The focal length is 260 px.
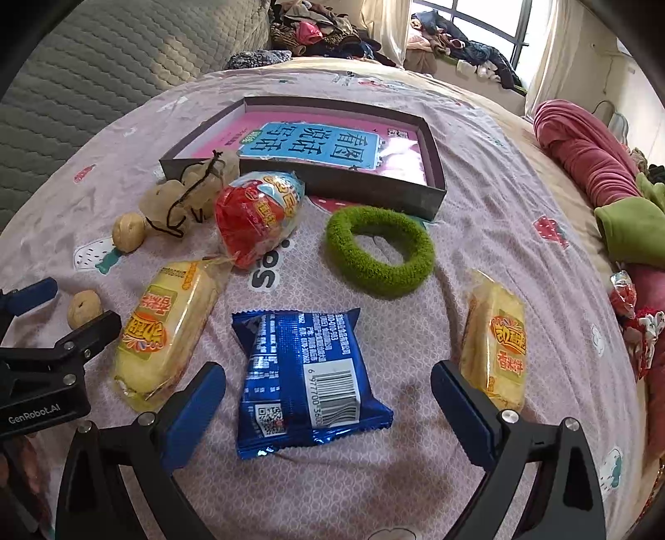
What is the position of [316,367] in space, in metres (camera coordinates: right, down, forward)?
(-0.006, 0.033, 0.108)

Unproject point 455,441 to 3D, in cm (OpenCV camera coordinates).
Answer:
(6.8, 8.2, 10.8)

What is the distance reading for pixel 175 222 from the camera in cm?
15.5

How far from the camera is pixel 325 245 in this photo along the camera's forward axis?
0.598ft

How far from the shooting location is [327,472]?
3.84 inches

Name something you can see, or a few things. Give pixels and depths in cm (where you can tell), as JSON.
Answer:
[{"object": "box", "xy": [432, 182]}, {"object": "blue packet", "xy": [305, 378], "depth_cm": 10.4}]

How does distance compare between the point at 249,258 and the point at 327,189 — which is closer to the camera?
the point at 249,258

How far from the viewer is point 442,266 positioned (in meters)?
0.174

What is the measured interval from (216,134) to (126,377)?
13.47 inches

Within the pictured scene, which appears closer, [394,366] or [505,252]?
[394,366]

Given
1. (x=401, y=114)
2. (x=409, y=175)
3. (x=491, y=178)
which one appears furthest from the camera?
(x=401, y=114)

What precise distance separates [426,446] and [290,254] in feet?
0.490

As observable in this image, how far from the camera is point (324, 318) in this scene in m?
0.123

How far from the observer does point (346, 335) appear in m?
0.118

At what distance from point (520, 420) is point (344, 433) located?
75mm

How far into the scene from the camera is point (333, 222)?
0.170 metres

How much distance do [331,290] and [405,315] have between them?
0.048 meters

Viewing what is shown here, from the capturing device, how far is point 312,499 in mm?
89
